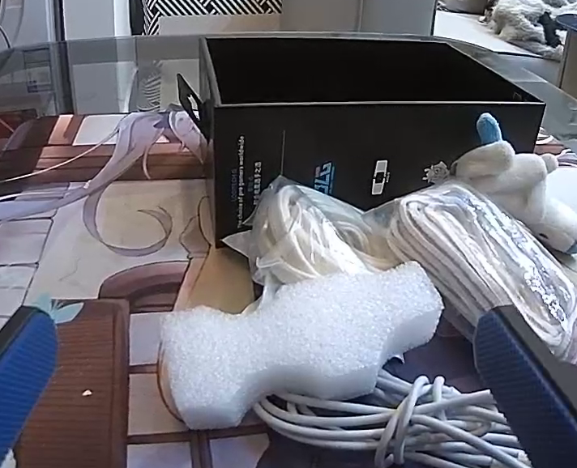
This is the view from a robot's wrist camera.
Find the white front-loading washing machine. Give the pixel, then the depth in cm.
Not in view
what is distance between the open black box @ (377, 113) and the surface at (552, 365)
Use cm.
15.5
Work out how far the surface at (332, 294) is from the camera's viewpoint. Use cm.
16.6
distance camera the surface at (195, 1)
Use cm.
152.9
